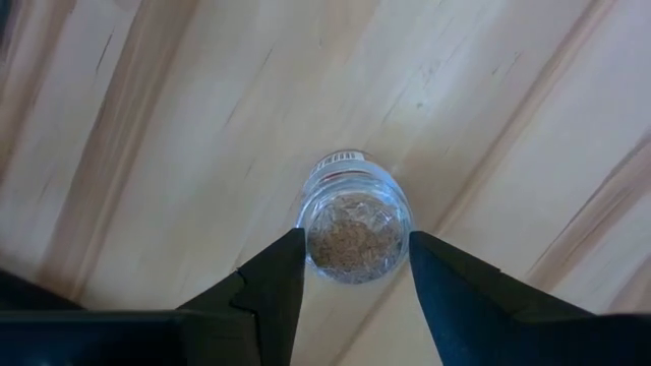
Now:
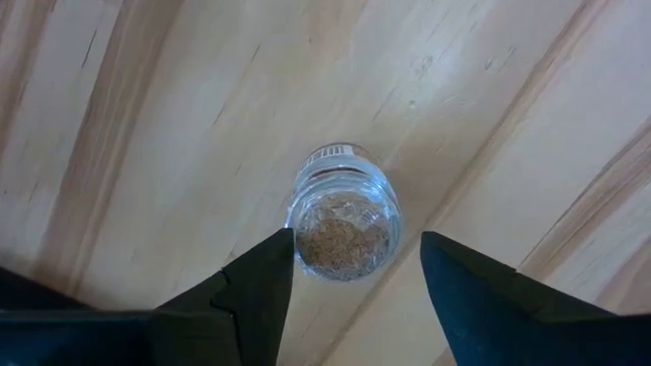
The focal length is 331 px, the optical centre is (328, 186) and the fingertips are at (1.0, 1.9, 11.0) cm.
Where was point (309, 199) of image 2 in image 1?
[322, 200]
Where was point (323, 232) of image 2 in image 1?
[336, 233]
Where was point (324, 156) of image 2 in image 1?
[335, 160]
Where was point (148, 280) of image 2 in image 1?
[153, 283]
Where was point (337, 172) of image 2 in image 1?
[349, 174]
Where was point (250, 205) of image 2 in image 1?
[260, 207]
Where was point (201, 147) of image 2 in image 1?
[210, 147]
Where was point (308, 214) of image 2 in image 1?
[321, 214]
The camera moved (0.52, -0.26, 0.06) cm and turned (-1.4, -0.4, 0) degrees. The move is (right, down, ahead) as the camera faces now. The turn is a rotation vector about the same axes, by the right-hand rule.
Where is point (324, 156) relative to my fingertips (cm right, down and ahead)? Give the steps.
In image 1: (335, 160)
Lens distortion: small
Corrected for the turn = (335, 160) rotated by (1.4, 0.4, 0) degrees = (337, 152)
Shift in x = 337 - 324 = 13 px
Pixels from centre = 337 - 328 = 9 px
Depth = (focal length * move right - pixels from centre * move ahead) / shift = (331 * 0.52 - 9 * 0.06) / 13 = (172.12 - 0.54) / 13 = 171.58 / 13 = 13.2 cm
Right of the camera = (x - centre x) * depth / focal length = (324 - 328) * 13.2 / 331 = -0.2 cm
Down from the camera = (y - centre y) * depth / focal length = (156 - 186) * 13.2 / 331 = -1.2 cm
From the fingertips = (right, down, depth) - fingertips = (-0.2, -1.2, 13.2) - (1.0, 1.9, 11.0) = (-1.2, -3.1, 2.2) cm
If I closed now, would that point be between the fingertips? no
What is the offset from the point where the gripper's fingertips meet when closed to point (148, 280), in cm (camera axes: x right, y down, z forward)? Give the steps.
In image 1: (153, 283)
Lens distortion: small
Corrected for the turn = (153, 283) rotated by (1.4, 0.4, 0) degrees = (157, 274)
Shift in x = 157 - 148 = 9 px, too small to triangulate
Estimated depth ≈ 17.4 cm
Right of the camera = (x - centre x) * depth / focal length = (148 - 328) * 17.4 / 331 = -9.5 cm
Down from the camera = (y - centre y) * depth / focal length = (280 - 186) * 17.4 / 331 = 4.9 cm
From the fingertips = (right, down, depth) - fingertips = (-9.5, 4.9, 17.4) - (1.0, 1.9, 11.0) = (-10.5, 3.0, 6.4) cm
If I closed now, would that point be between the fingertips? no
